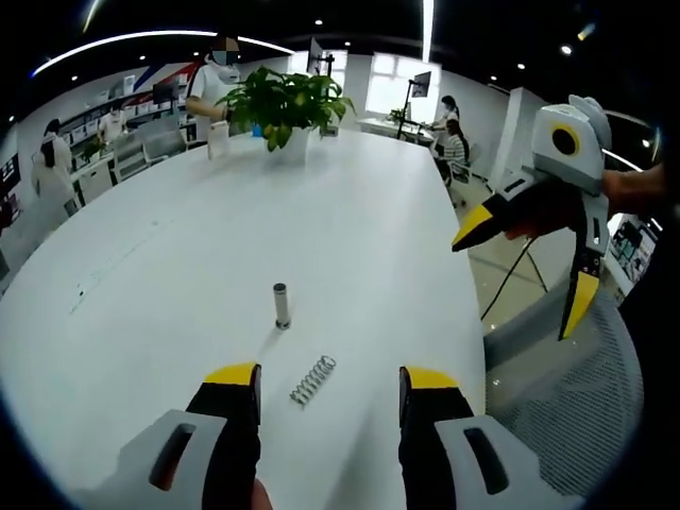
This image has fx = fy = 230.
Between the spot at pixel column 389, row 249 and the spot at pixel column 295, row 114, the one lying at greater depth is the spot at pixel column 295, row 114.
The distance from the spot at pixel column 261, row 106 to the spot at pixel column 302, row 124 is 13.5 cm.
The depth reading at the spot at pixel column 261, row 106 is 47.3 cm.
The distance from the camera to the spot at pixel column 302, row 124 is 56.0 cm.
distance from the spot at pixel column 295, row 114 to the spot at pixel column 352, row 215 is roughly 36.0 cm
